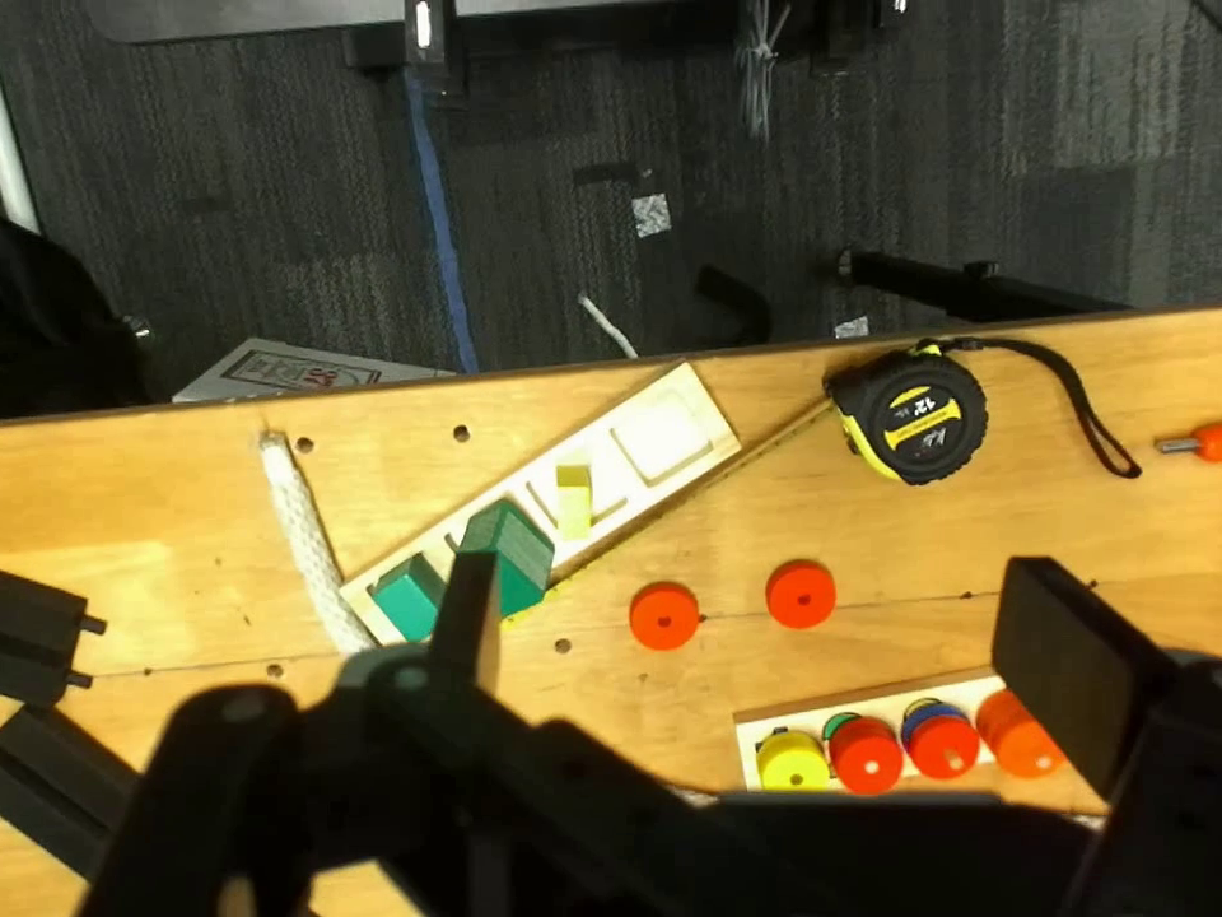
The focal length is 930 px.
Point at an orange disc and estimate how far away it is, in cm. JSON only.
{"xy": [802, 596], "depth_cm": 50.2}
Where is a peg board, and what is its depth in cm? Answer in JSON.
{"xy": [660, 441], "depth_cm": 47.6}
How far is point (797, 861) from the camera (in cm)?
7.9
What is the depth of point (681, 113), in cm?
128.3
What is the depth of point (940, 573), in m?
0.50
